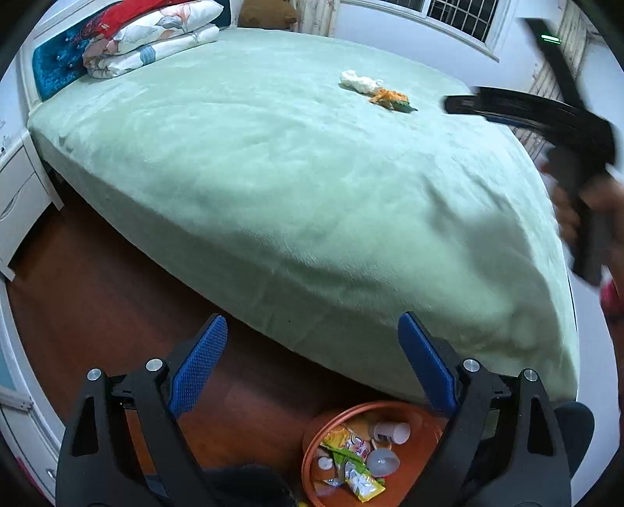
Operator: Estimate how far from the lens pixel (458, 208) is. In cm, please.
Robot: Looks like 20.3 centimeters.
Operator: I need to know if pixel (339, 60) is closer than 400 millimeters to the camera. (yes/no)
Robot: no
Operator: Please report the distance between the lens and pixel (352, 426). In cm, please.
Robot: The camera is 38.7 centimeters from pixel (352, 426).
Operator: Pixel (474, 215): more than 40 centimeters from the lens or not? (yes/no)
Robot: no
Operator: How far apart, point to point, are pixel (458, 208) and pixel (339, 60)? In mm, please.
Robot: Roughly 711 millimeters in a straight line.
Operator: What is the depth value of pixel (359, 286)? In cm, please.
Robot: It's 17.9 centimeters away.
